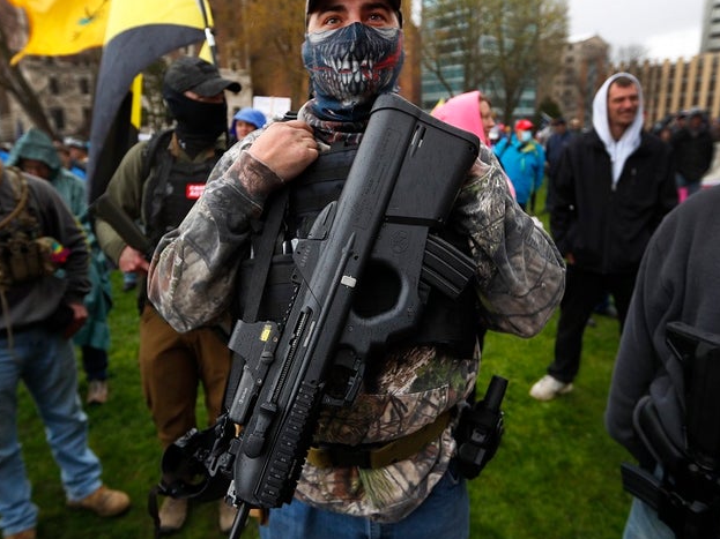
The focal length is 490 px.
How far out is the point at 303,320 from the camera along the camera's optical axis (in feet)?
3.60

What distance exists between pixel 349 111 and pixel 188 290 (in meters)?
0.65

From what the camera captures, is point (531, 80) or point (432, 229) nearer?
point (432, 229)

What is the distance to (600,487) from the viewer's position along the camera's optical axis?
317 centimetres

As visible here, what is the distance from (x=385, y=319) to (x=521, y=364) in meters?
4.01

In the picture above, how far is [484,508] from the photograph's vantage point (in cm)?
300

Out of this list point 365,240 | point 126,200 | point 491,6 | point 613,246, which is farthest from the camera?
point 491,6

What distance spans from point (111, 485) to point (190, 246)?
2.79 meters

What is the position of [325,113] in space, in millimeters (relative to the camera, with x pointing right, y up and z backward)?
(-98, 436, -1354)

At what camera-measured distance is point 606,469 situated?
3328 millimetres

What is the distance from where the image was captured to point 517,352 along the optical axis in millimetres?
5008

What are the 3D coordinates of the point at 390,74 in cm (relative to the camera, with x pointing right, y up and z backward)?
(8, 55, -137)

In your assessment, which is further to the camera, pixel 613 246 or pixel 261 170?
pixel 613 246

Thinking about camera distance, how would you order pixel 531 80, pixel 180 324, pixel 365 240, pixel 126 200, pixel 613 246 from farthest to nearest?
1. pixel 531 80
2. pixel 613 246
3. pixel 126 200
4. pixel 180 324
5. pixel 365 240

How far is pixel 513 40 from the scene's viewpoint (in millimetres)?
32686

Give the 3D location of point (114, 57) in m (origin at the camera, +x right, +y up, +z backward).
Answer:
(-1.51, 1.31, -2.93)

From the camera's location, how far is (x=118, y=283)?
7632 mm

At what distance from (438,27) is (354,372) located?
31237 millimetres

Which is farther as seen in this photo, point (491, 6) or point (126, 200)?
point (491, 6)

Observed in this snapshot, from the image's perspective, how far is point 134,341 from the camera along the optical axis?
5.41 meters

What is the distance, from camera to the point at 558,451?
347 cm

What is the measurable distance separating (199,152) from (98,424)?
2608 millimetres

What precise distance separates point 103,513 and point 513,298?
2.90 metres
